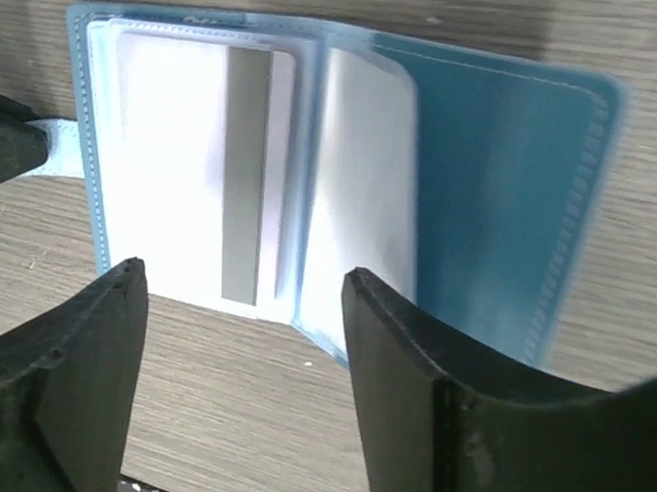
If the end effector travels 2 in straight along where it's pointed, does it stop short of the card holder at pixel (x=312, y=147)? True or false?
False.

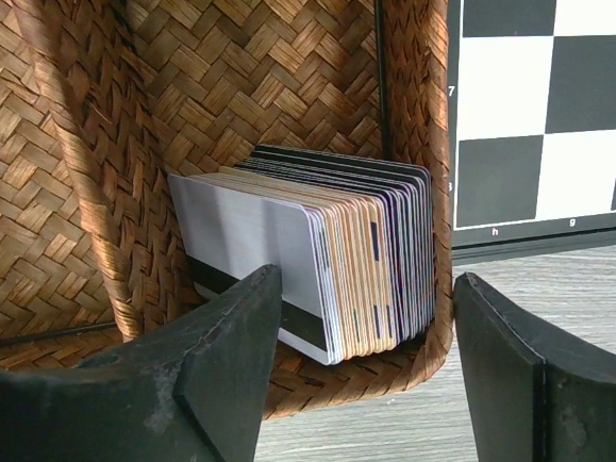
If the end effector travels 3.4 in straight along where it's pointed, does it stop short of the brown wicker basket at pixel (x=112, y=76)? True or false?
False.

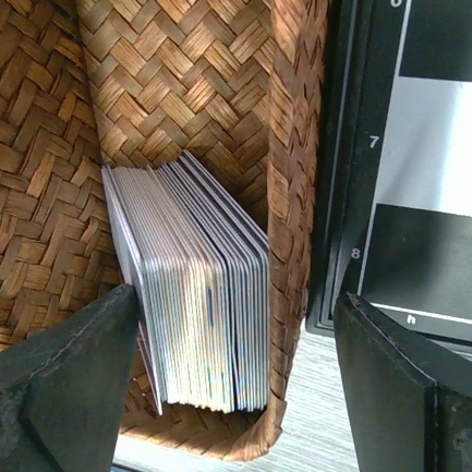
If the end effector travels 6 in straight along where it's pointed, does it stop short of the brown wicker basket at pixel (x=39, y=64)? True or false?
False.

